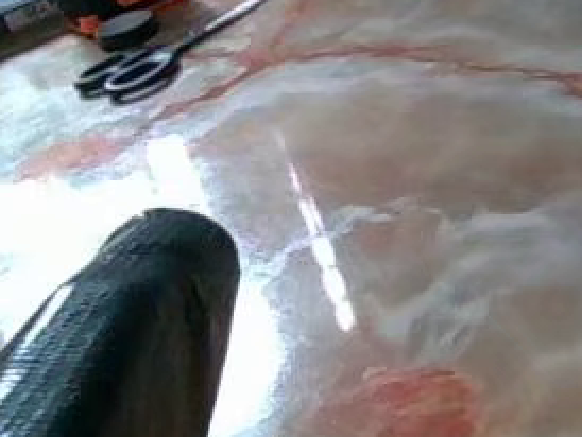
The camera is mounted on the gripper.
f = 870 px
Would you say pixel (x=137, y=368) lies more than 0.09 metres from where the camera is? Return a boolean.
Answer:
false
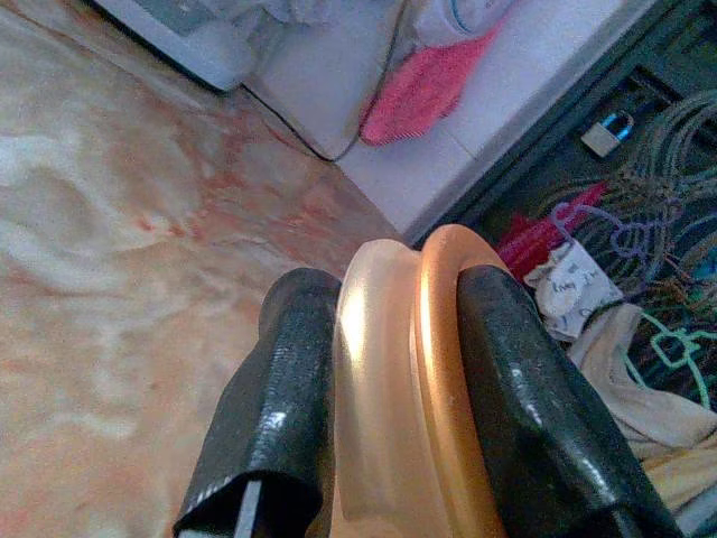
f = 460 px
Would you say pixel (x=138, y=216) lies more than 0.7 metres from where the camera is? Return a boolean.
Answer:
false
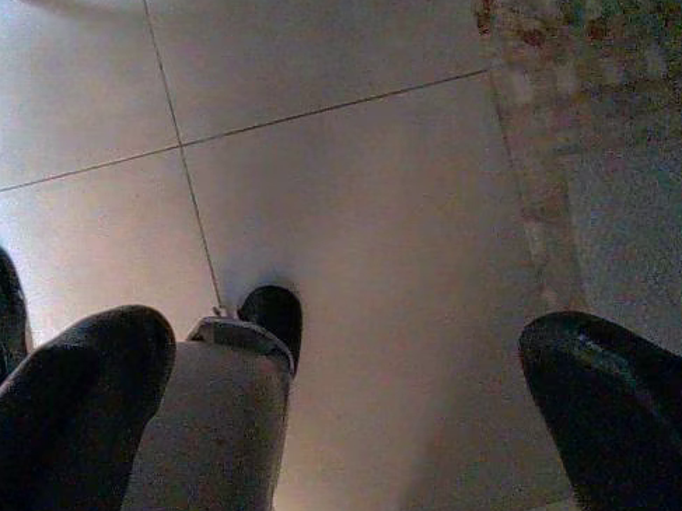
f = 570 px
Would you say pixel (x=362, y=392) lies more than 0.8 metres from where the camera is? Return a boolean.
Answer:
false
